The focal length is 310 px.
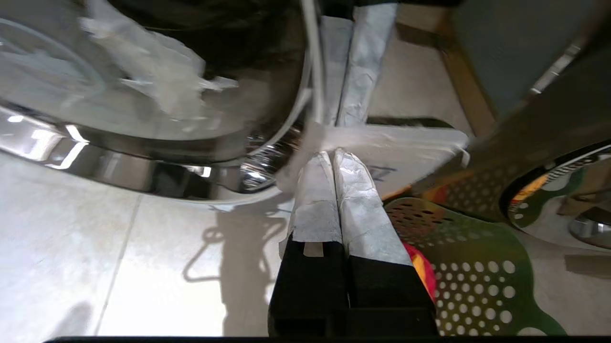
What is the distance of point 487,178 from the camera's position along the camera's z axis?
373 mm

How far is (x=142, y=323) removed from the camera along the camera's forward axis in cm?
62.5

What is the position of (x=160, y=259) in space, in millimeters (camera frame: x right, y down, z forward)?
(-318, 191, 666)

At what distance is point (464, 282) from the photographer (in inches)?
23.63

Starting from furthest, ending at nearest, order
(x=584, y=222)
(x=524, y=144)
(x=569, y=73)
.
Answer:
(x=584, y=222) > (x=524, y=144) > (x=569, y=73)

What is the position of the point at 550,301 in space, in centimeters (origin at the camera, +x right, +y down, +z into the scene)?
(68.2, 36.3, 85.7)

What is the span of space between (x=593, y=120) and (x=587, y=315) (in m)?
0.963

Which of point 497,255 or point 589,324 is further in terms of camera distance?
point 589,324

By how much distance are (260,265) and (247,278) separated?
0.040 metres

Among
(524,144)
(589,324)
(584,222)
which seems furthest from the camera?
(589,324)

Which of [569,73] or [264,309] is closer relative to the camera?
[569,73]

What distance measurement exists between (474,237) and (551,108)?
381 millimetres

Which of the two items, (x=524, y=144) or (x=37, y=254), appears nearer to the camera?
(x=524, y=144)

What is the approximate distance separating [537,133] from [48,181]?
858 millimetres

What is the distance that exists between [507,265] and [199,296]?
1.974 feet

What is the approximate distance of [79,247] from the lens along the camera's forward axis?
0.638m

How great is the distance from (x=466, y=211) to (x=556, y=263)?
2.225 feet

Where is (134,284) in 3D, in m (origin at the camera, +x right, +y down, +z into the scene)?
(-0.360, 0.236, 0.641)

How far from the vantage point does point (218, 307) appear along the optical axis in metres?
0.666

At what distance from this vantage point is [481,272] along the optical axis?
1.863 feet

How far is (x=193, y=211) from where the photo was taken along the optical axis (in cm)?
71.0

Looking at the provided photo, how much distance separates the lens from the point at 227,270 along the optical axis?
0.692 m

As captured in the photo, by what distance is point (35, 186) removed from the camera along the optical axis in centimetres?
65.1
